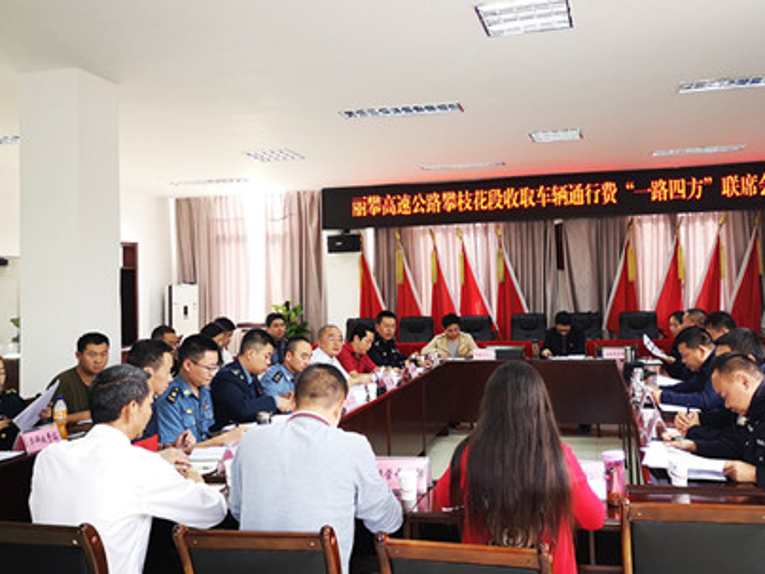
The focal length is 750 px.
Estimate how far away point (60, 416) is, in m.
3.690
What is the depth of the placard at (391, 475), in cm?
297.9
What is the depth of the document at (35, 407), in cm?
362.0
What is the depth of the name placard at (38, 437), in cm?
360.1
